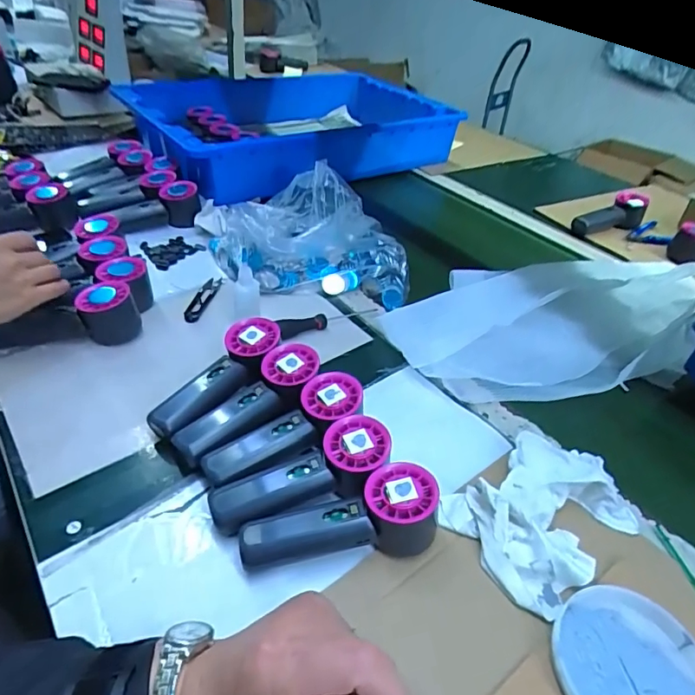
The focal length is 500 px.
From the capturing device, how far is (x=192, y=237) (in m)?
0.772

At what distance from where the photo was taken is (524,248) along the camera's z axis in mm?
950

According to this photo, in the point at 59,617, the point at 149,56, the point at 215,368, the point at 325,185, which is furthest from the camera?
the point at 149,56

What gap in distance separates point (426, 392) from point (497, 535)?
0.183 meters

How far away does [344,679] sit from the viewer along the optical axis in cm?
22.5

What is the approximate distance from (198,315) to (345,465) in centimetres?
31.0

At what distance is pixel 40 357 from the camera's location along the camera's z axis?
0.547m

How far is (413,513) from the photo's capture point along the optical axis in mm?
374

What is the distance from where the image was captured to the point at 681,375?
1.995 ft

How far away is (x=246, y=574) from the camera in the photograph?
377 millimetres

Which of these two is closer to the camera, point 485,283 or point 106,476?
point 106,476

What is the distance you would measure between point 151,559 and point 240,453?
104mm

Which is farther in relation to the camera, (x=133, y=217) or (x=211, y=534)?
(x=133, y=217)

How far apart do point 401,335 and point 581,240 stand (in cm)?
52.2

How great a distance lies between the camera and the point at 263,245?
687 mm

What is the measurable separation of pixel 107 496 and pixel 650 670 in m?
0.435

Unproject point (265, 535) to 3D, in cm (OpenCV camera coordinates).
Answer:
(-6.2, 14.3, 37.7)

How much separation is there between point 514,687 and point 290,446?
239 mm

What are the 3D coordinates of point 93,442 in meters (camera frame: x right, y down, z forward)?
(-0.240, 0.089, 0.467)

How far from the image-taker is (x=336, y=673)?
227 millimetres

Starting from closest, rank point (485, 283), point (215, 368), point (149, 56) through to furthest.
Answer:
1. point (215, 368)
2. point (485, 283)
3. point (149, 56)

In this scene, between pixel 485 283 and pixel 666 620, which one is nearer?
pixel 666 620

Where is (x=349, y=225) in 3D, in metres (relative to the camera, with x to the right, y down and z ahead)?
(0.003, -0.180, 0.732)
